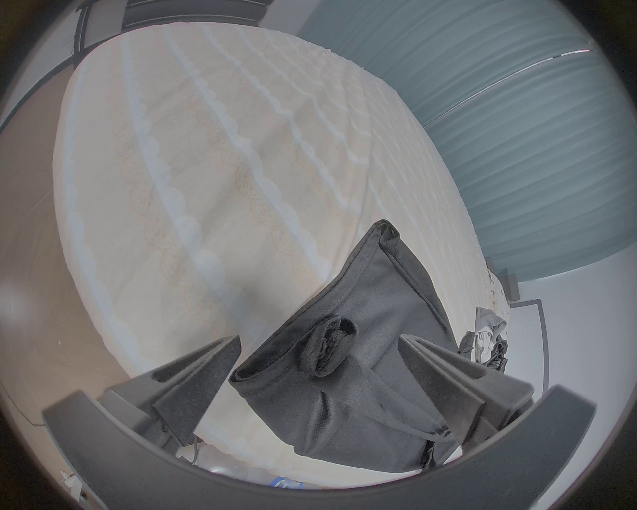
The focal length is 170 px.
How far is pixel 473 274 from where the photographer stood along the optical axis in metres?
0.594

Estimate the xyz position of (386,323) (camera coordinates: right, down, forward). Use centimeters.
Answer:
(7.7, 7.7, 17.8)

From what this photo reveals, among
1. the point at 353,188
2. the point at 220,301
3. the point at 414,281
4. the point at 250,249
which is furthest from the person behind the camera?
the point at 414,281

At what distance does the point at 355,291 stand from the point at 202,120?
220 mm

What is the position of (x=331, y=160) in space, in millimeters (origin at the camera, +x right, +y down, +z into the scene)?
(19, -119, 201)

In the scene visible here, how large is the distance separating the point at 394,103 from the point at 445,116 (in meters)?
0.747

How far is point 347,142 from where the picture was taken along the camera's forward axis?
0.759 feet

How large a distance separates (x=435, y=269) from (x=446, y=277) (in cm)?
7.6

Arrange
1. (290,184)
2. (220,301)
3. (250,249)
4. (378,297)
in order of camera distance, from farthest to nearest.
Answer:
(378,297) → (290,184) → (250,249) → (220,301)

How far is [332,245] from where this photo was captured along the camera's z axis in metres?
0.169

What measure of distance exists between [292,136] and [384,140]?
266 millimetres

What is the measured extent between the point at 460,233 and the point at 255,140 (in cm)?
75.3

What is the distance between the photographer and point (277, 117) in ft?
0.553

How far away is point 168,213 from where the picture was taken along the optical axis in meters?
0.094

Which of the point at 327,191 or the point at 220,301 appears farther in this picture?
the point at 327,191

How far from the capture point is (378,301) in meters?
0.178

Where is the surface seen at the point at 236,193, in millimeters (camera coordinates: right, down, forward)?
(-65, -49, 126)

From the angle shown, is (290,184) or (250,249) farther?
(290,184)

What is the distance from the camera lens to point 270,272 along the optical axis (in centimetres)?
12.8

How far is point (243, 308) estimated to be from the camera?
0.111 meters

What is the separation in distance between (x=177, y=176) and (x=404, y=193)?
1.142 ft

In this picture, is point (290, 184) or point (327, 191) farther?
point (327, 191)

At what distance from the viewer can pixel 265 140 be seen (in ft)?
0.498
